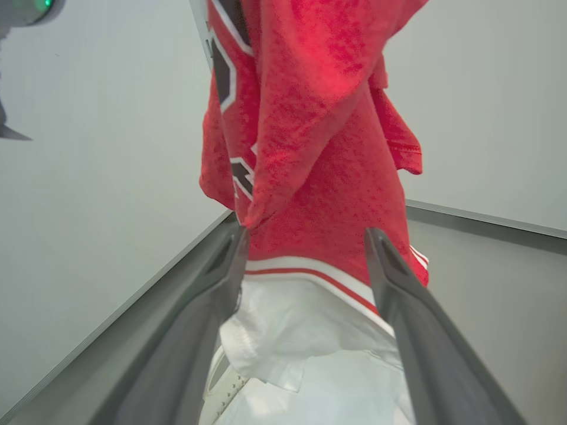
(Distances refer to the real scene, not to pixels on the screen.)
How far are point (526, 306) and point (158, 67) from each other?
81.8 cm

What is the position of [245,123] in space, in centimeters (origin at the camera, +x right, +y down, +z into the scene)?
(-1.5, -3.6, 11.7)

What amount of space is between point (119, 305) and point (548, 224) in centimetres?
86.6

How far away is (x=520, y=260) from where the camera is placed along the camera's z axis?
1.956 feet

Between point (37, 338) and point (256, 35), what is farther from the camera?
point (37, 338)

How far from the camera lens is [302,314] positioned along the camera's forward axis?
156 mm

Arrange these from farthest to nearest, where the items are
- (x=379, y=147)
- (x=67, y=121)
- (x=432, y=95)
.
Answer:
1. (x=432, y=95)
2. (x=67, y=121)
3. (x=379, y=147)

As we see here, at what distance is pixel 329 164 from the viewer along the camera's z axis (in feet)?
0.391

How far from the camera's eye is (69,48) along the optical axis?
41.5 centimetres

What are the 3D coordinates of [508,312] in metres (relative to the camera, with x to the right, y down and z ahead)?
(0.420, 0.188, 0.515)

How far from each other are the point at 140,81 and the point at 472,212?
0.712m

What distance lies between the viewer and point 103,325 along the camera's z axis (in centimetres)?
56.2

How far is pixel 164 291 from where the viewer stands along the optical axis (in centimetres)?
70.2

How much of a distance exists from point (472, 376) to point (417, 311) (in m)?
0.018

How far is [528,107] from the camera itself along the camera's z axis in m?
0.452

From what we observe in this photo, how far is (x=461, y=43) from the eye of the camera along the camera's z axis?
453 millimetres

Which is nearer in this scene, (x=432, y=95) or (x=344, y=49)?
(x=344, y=49)

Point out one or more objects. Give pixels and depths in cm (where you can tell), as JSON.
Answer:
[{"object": "hanging jersey", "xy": [313, 148]}, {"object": "bunched liner", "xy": [302, 330], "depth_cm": 15.9}]
